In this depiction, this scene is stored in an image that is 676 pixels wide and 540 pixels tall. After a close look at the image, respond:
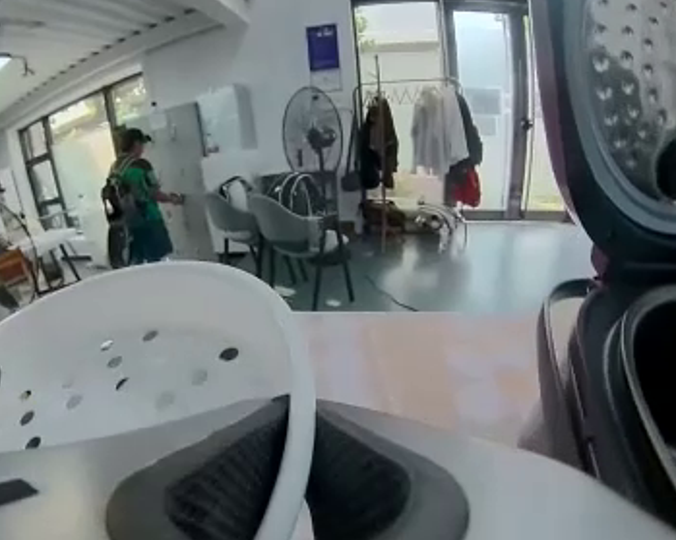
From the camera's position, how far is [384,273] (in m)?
2.228

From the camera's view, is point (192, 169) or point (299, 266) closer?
point (299, 266)

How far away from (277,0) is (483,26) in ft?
6.771

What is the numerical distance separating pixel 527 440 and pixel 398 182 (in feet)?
9.630

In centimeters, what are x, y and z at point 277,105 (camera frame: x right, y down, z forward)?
(-56.5, -163.4, 262.4)

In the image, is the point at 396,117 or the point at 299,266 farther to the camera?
the point at 396,117

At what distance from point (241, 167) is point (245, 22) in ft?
4.893

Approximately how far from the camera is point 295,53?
7.861 feet

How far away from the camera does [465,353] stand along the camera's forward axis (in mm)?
392

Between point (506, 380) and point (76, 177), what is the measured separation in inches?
213.32

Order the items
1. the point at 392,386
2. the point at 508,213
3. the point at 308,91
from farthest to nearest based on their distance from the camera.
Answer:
the point at 508,213
the point at 308,91
the point at 392,386

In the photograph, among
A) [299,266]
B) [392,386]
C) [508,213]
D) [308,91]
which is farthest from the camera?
[508,213]

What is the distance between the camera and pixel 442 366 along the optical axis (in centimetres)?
37.3

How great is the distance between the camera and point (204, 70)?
2490 millimetres

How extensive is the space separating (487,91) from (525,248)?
5.362 feet

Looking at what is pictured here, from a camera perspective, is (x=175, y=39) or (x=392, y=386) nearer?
(x=392, y=386)

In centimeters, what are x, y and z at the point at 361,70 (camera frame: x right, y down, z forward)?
(27.5, -198.8, 260.6)

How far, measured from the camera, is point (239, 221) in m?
1.705

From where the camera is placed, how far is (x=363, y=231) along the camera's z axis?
3003 millimetres

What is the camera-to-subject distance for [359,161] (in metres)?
2.677

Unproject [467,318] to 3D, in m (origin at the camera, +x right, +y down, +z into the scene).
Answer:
(0.211, 0.078, 0.463)

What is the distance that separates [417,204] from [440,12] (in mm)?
1990

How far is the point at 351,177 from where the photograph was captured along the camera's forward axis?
278.8 centimetres
